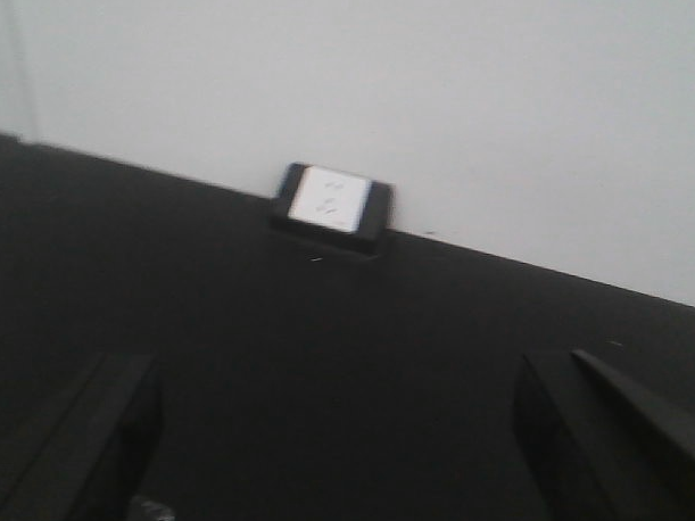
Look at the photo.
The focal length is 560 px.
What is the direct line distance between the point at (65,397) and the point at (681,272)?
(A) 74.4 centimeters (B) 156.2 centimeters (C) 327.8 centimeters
A
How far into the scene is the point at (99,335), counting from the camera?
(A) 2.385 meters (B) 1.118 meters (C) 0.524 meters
C
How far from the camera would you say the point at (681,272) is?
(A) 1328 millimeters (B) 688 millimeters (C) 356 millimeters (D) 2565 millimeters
B
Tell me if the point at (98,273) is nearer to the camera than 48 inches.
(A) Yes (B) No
A
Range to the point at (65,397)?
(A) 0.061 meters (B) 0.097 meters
B
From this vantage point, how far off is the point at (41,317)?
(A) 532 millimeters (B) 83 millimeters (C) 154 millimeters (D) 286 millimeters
A
